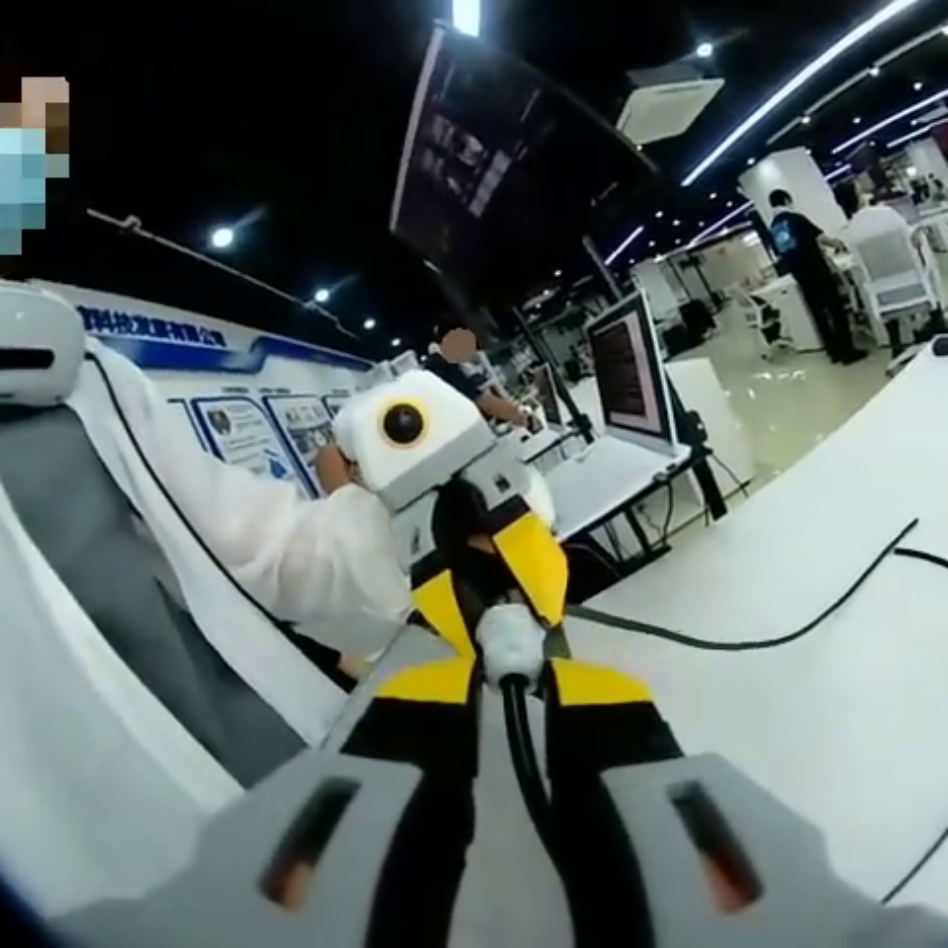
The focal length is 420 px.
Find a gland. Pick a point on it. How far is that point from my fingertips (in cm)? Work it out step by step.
Where the fingertips would meet: at (531, 667), depth ≈ 12.5 cm
Gland: at (510, 644), depth ≈ 11.9 cm
Ahead = object depth - fingertip depth = 11.9 - 12.5 = -0.6 cm
Right of the fingertips ≈ -0.7 cm
Down from the fingertips ≈ -1.1 cm
Total distance = √(ahead² + right² + down²) = √((-0.6)² + (-0.7)² + (-1.1)²) = 1.4 cm
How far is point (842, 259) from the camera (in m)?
2.280
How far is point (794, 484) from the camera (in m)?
0.582
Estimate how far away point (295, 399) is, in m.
2.742
